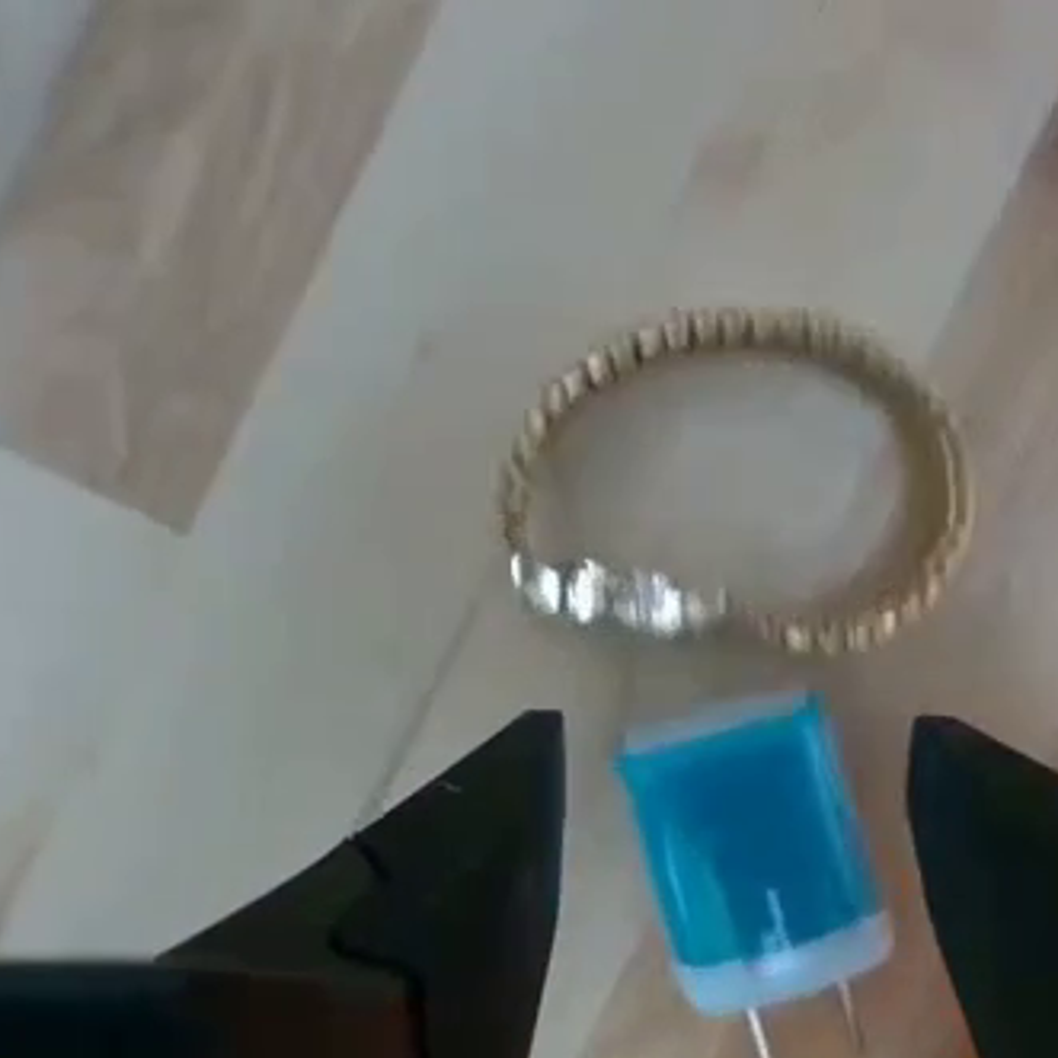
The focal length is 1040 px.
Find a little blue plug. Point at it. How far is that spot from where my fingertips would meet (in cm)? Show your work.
Where the fingertips would meet: at (742, 758), depth ≈ 10.9 cm
Little blue plug: at (736, 778), depth ≈ 13.1 cm
Forward = object depth - fingertip depth = 13.1 - 10.9 = 2.2 cm
Right of the fingertips ≈ 0.1 cm
Down from the fingertips ≈ 0.6 cm
Total distance = √(forward² + right² + down²) = √(2.2² + 0.1² + 0.6²) = 2.3 cm
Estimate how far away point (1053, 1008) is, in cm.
7.5
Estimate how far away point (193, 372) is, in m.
0.152
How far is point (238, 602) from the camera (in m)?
0.154
